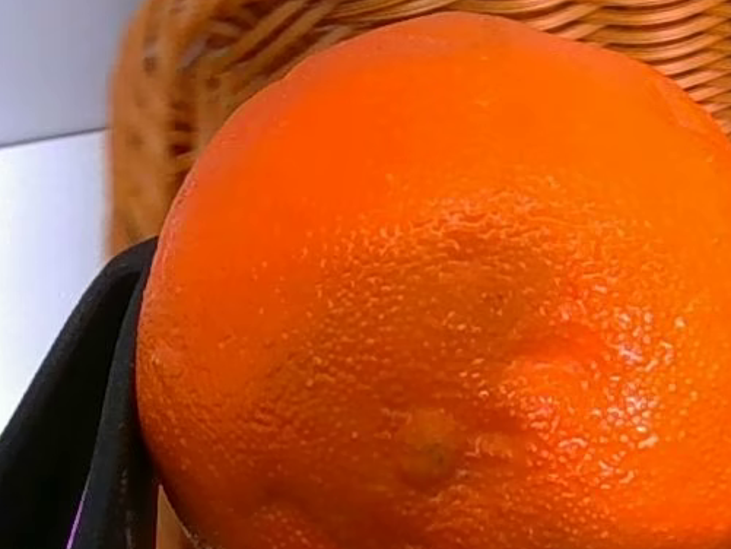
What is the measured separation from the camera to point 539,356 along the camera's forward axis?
0.272 ft

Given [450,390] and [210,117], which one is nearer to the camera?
[450,390]

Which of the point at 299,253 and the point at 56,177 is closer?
the point at 299,253

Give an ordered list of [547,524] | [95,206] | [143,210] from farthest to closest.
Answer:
1. [95,206]
2. [143,210]
3. [547,524]

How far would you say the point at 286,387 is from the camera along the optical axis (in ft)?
0.287

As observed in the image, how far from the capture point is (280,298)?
8.7cm

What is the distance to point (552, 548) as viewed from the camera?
0.083m

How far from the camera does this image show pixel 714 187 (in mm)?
91

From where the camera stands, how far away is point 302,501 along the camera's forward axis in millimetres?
89

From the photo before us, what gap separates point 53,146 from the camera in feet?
0.959

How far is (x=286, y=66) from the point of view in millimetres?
198

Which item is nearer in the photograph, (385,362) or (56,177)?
(385,362)

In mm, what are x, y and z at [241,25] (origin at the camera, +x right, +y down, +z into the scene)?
(-24, -48, 188)

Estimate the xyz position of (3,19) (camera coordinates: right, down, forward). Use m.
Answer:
(-0.082, -0.058, 0.219)

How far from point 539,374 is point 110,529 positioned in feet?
0.138

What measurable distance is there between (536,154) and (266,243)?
0.085 ft

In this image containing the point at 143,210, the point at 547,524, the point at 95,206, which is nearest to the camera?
the point at 547,524

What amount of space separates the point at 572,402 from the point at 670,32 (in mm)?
141

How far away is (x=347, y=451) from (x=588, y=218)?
0.030 metres

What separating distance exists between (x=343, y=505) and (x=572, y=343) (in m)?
0.026

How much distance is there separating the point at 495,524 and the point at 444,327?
0.059 feet

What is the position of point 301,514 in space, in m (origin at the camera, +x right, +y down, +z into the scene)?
(-0.006, 0.023, 0.089)

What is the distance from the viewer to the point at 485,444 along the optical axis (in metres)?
0.083
